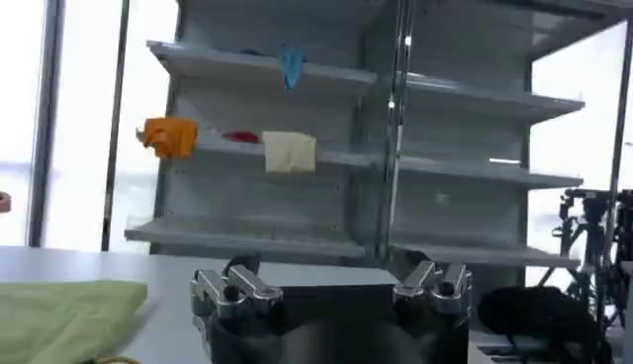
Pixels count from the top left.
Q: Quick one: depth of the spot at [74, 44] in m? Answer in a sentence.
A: In camera coordinates, the spot at [74, 44] has a depth of 1.71 m.
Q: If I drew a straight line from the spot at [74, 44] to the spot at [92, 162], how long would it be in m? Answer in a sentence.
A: As the crow flies, the spot at [74, 44] to the spot at [92, 162] is 0.63 m.
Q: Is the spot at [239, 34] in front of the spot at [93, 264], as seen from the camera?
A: no
